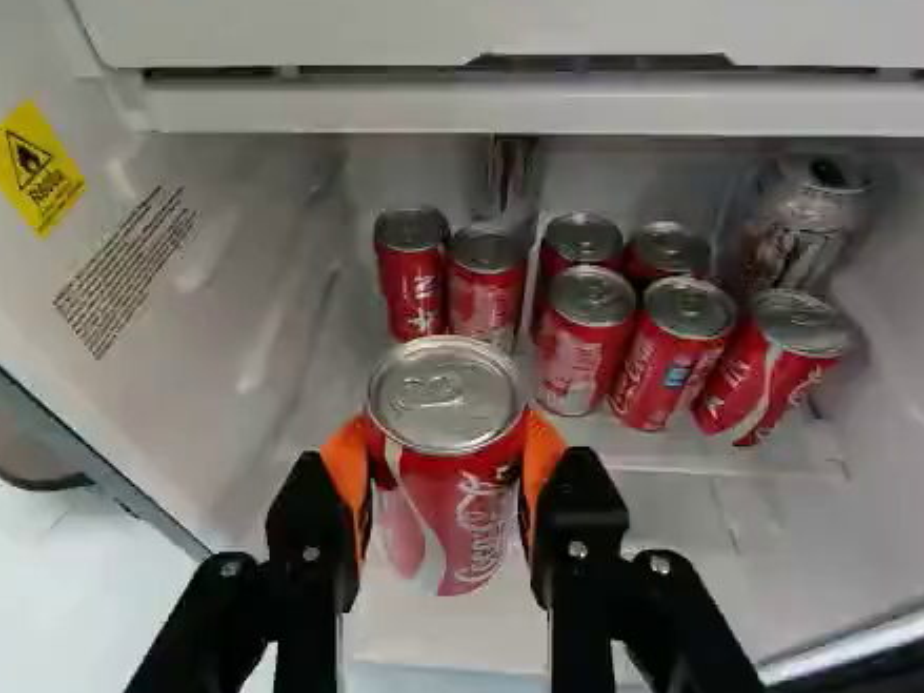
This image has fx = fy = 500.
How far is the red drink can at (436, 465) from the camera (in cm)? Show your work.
True size ≈ 4.2 cm
Edges: (371, 465), (518, 465)
Size in the image = 518 − 371 = 147 px
Distance from the camera = focal length × true size ÷ size in the image = 500 × 4.2 ÷ 147 = 14.3 cm
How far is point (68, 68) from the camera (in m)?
0.17
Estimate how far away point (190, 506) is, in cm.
25.7
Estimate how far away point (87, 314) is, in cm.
18.3
